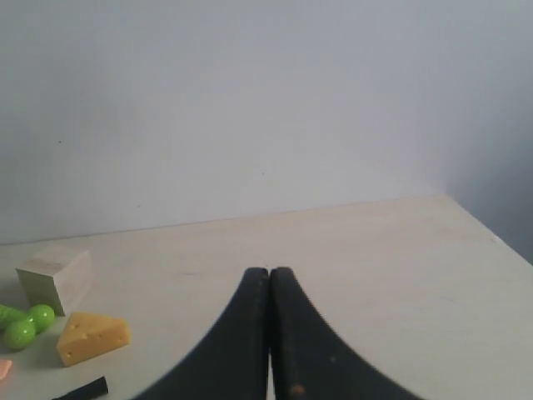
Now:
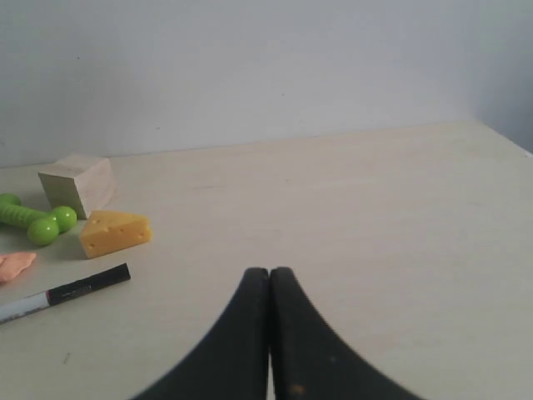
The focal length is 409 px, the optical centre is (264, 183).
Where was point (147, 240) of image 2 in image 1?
[126, 343]
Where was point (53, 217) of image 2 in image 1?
[30, 319]
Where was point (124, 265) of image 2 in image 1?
[102, 379]
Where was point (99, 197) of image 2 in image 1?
[77, 291]
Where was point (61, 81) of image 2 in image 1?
[42, 165]
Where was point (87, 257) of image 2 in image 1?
[65, 365]
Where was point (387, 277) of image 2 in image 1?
hidden
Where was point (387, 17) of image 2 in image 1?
[360, 106]
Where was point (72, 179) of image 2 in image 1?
[51, 277]
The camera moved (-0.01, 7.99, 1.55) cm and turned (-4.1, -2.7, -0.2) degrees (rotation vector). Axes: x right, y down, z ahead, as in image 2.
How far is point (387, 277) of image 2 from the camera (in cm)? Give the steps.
Same point in image 1: hidden, so can't triangulate
Estimated depth ≈ 39.1 cm
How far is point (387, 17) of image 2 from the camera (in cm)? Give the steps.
Same point in image 1: (360, 106)
Lens distortion: small
Without the rotation = (360, 106) rotated by (4.1, 2.7, 0.2) degrees = (383, 74)
Disparity in y = 74 − 17 = 57 px
Pixels from centre = 74 − 183 = -109 px
Depth = (focal length × move down − pixels from centre × move ahead) / disparity = (409 × 7.99 − (-109) × 1.55) / 57 = (3267.91 − (-168.95)) / 57 = 3436.86 / 57 = 60.3 cm
